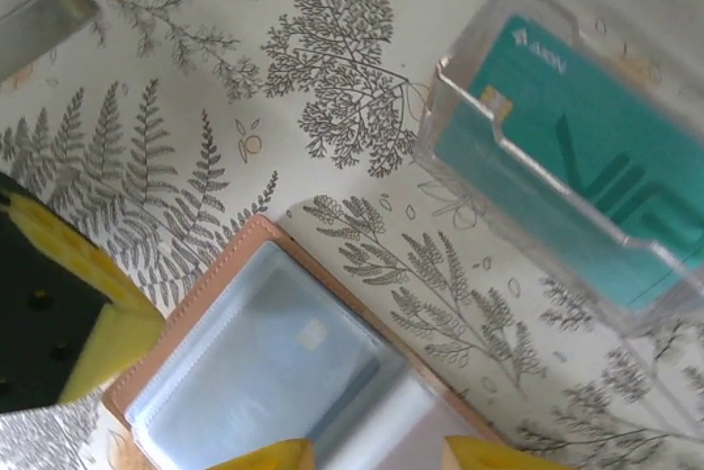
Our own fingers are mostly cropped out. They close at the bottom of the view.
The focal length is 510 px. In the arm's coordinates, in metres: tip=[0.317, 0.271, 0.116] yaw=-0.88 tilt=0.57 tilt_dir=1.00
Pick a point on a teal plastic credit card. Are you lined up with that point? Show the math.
Teal plastic credit card: pixel (645, 173)
Where the gripper would land: (423, 391)
Error right in the image: about 0.068 m
Error up in the image: about 0.067 m
Image right, in the arm's axes = (cos(yaw), sin(yaw)) = (cos(-0.88), sin(-0.88)) = (0.637, -0.771)
Image up, in the arm's axes = (-sin(yaw), cos(yaw)) = (0.771, 0.637)
Move = error right * image right + error up * image up = 0.068 * (0.637, -0.771) + 0.067 * (0.771, 0.637) = (0.095, -0.010) m
New position = tip + move = (0.317, 0.271) + (0.095, -0.010) = (0.412, 0.261) m
Length of the move = sqrt(0.095^2 + (-0.010)^2) = 0.096 m
Lined up (within 0.02 m)? 0.096 >= 0.02, so no
